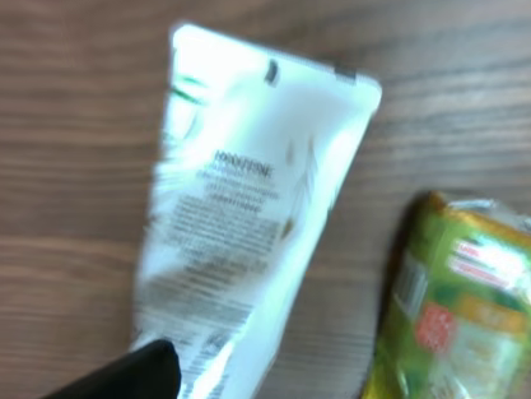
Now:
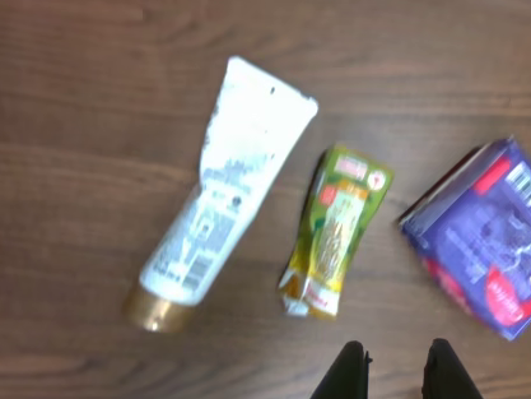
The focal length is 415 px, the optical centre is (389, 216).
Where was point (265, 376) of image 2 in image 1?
out of view
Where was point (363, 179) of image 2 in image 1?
[514, 288]
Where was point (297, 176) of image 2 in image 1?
[359, 246]
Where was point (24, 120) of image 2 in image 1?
out of view
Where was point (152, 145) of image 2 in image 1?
[78, 208]
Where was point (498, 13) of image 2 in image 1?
out of view
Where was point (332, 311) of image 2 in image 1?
out of view
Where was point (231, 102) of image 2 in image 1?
[194, 121]
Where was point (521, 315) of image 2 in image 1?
out of view
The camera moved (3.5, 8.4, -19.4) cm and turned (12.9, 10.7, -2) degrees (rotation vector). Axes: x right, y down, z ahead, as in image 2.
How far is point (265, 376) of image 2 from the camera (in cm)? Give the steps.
Same point in image 1: out of view, so can't triangulate
Estimated depth ≈ 36.0 cm
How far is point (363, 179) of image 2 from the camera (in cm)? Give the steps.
Same point in image 1: (514, 288)
Lens distortion: small
Without the rotation = (514, 288) rotated by (-12.9, -10.7, 2) degrees = (434, 389)
Shift in y = 389 − 179 = 210 px
Pixels from centre = 389 − 216 = 173 px
Depth = (focal length × move down − pixels from centre × move ahead) / shift = (415 × 8.4 − 173 × (-19.4)) / 210 = (3486 − (-3356.2)) / 210 = 6842.2 / 210 = 32.6 cm
